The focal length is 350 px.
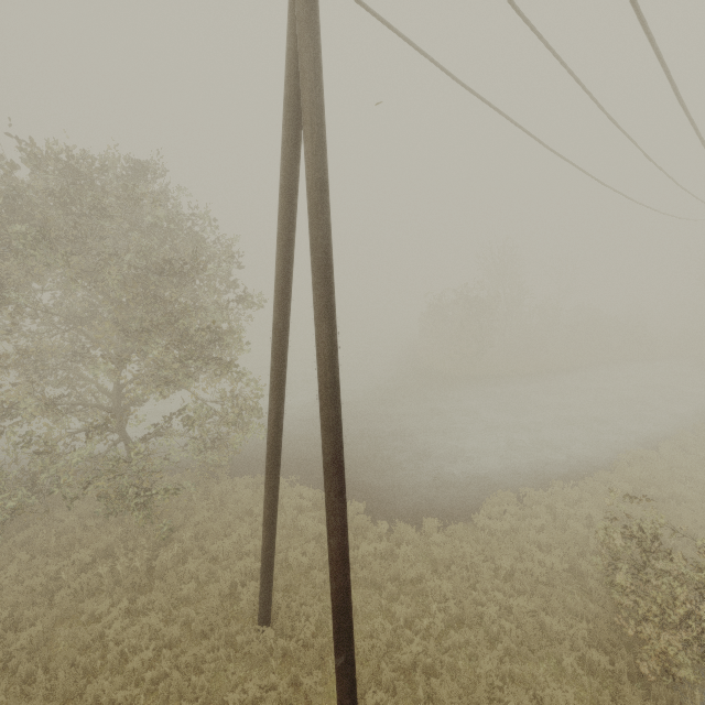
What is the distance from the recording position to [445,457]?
1573 centimetres

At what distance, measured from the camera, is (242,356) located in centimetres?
3469

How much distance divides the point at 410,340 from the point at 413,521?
30.1 metres

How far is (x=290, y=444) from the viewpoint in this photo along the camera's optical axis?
16.9 m

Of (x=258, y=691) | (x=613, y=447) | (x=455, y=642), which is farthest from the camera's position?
(x=613, y=447)

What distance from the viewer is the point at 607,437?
17.5 metres

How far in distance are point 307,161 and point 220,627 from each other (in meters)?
9.59

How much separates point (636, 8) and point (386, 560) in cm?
1234

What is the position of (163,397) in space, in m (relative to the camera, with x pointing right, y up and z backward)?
(-5.37, -1.27, -10.02)

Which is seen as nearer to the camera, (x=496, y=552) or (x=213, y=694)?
(x=213, y=694)

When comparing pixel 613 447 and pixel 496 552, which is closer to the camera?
pixel 496 552

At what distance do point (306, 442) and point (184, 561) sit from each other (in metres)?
7.69

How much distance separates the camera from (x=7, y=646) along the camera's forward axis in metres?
7.54

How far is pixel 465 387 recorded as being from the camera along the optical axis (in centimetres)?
2486

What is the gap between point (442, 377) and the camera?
27.0m

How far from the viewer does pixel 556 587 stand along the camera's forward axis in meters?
9.14

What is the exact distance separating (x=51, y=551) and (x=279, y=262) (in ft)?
38.4

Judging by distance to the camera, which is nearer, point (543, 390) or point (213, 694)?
point (213, 694)

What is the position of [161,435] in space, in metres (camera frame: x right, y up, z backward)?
(-5.91, -2.57, -10.91)

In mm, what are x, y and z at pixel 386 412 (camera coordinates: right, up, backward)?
(1963, -3507, -20594)

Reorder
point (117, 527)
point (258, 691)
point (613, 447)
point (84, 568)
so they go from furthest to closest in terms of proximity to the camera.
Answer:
1. point (613, 447)
2. point (117, 527)
3. point (84, 568)
4. point (258, 691)

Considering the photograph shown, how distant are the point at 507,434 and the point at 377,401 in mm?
7722

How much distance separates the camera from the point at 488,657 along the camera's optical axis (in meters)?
7.12
